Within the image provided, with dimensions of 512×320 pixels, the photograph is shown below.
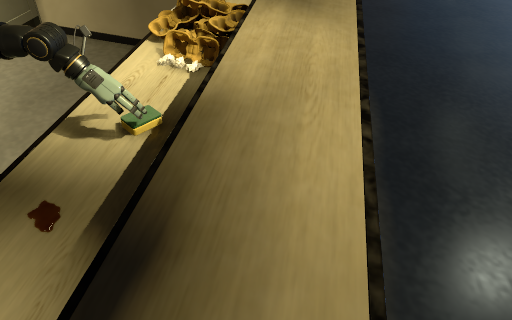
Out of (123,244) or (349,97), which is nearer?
(123,244)

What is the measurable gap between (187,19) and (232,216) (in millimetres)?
1197

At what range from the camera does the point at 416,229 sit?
1972 mm

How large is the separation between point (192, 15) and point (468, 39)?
12.228 ft

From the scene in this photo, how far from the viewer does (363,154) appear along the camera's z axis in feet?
2.152

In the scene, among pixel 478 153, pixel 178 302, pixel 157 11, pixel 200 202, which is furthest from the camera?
pixel 157 11

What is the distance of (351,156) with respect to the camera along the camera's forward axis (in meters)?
0.650

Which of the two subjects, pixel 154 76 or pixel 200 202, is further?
pixel 154 76

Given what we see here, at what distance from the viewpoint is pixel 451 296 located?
1691 millimetres

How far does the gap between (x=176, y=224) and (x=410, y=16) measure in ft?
15.700

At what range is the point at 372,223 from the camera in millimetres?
538

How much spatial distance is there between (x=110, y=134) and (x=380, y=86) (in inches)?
103.23

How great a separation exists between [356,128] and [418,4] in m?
4.962

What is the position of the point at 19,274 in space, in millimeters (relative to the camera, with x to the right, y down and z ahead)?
(-434, 210, 675)

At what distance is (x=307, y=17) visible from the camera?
44.65 inches

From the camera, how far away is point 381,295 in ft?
1.487

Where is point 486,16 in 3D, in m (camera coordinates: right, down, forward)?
(2.936, -1.828, 4.686)

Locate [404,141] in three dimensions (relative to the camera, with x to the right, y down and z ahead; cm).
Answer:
(103.1, -12.8, 255.4)

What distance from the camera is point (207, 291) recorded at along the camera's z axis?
17.31 inches

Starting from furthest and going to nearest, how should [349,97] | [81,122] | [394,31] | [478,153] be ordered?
[394,31] → [478,153] → [81,122] → [349,97]

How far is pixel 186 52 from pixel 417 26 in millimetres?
3761

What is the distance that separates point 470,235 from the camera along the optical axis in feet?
6.466

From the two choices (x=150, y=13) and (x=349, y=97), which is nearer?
(x=349, y=97)
